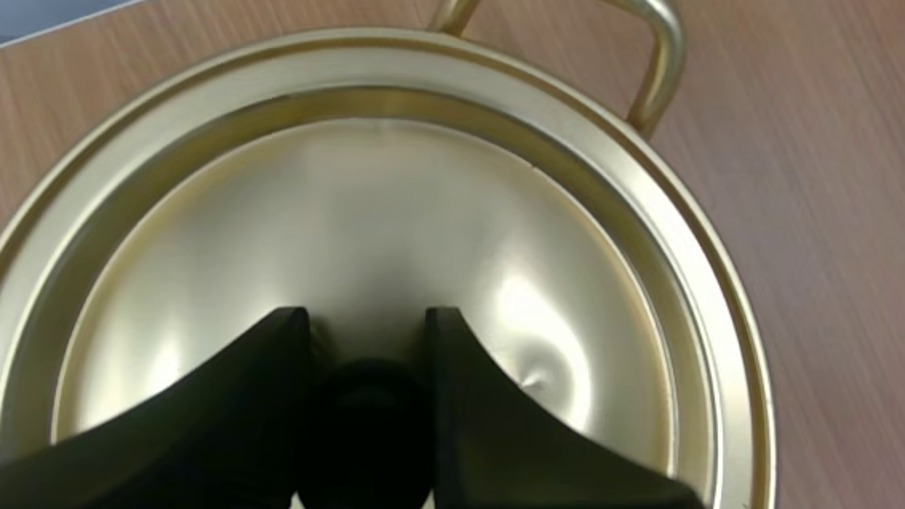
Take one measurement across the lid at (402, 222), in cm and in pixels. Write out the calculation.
Actual size ~ 14.8 cm
Edges: (36, 190), (724, 251)
Size in the image = sqrt((724 - 36)**2 + (251 - 190)**2) = 691 px
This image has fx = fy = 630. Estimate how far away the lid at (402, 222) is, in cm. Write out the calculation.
Distance = focal length * actual size / size in the image = 630 * 14.8 / 691 = 13.5 cm
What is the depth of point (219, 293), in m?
0.14
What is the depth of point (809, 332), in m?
0.21
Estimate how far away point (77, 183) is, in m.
0.13
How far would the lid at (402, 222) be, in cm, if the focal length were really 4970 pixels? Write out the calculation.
Distance = focal length * actual size / size in the image = 4970 * 14.8 / 691 = 106.4 cm
